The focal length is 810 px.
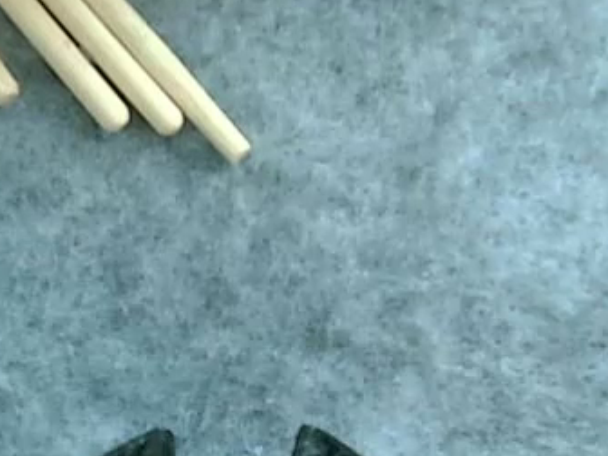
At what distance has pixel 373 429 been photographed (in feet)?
0.453

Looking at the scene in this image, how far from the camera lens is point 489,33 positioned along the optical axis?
6.25 inches

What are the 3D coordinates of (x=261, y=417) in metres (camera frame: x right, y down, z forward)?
(-0.007, 0.032, 0.135)

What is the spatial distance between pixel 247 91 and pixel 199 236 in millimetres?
28

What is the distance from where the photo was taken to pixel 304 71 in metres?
0.152

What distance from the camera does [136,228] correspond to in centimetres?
14.0

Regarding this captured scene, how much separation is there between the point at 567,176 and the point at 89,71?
87 mm

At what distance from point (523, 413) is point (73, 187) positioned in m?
0.087

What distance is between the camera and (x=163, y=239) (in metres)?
0.141

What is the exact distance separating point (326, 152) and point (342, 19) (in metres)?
0.026

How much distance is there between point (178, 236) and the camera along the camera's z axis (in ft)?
0.463

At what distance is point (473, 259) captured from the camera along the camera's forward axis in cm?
14.6

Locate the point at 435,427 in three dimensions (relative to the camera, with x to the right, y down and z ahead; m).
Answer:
(0.022, 0.034, 0.140)

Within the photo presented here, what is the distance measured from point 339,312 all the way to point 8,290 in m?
0.057

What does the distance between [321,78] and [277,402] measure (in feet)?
0.194

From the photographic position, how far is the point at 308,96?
0.151 meters

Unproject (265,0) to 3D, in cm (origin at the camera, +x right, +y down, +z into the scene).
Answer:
(-0.7, -4.2, 15.4)

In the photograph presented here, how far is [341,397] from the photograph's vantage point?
0.453 feet
